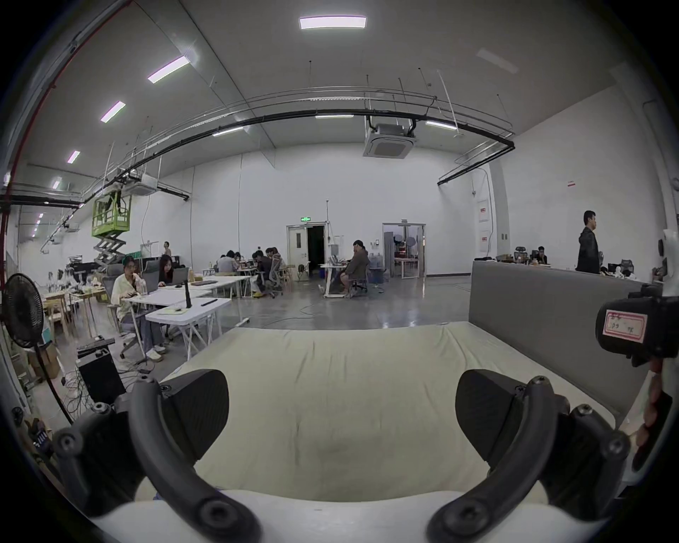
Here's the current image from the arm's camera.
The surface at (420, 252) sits 7151mm from the camera.
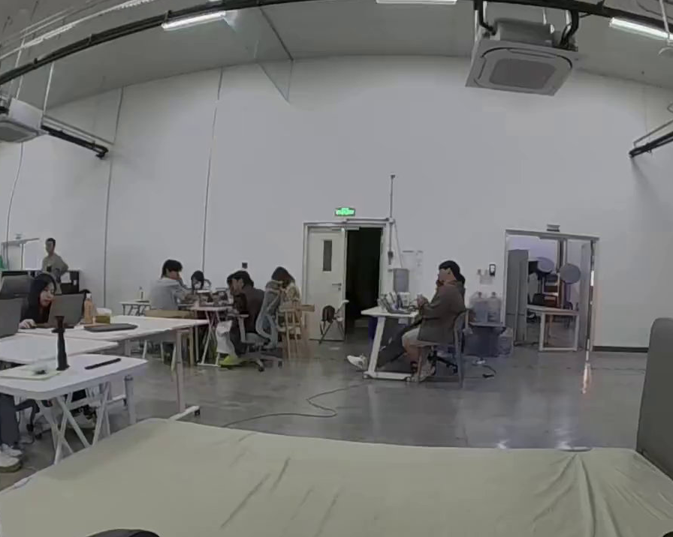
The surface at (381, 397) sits 3852mm from the camera.
